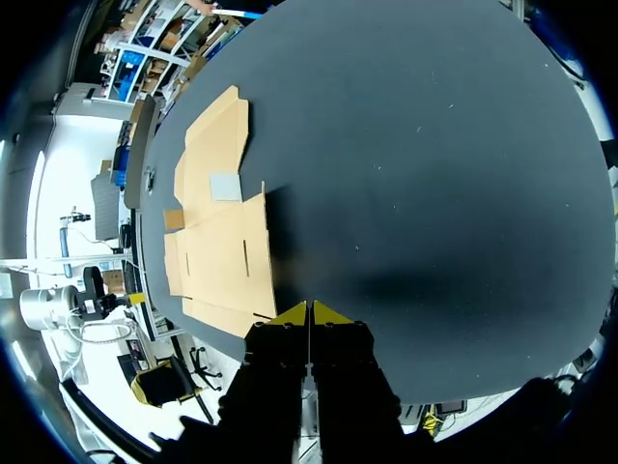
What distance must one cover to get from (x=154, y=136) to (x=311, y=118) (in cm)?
236.7

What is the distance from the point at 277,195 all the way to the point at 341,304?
125 millimetres

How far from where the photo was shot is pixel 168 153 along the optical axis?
1.442 feet

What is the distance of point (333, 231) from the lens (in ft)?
0.575

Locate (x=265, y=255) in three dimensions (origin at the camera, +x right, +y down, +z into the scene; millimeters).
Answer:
(-51, 26, 219)

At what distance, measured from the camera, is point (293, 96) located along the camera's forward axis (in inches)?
7.78

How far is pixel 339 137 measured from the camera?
169 millimetres

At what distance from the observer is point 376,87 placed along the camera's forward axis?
0.480 ft

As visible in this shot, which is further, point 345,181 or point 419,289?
point 345,181

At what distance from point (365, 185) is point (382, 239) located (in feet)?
0.150

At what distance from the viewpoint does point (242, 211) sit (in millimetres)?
241

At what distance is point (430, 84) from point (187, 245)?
43.3cm

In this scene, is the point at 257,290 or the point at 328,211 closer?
the point at 328,211

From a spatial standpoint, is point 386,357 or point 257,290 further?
point 257,290

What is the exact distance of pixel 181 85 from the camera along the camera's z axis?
1.663 metres

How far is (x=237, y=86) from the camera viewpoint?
0.262m

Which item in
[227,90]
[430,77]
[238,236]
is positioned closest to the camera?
[430,77]

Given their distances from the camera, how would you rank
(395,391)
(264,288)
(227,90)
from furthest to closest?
(227,90), (264,288), (395,391)

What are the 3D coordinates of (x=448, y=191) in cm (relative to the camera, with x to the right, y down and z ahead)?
(10.1, -3.0, 12.3)

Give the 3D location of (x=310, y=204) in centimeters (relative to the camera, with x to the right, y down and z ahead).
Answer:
(-0.1, -2.6, 18.8)

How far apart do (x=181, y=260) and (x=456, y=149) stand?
1.550ft

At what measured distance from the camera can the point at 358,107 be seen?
15.7 centimetres

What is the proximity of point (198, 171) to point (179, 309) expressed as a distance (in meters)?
0.333
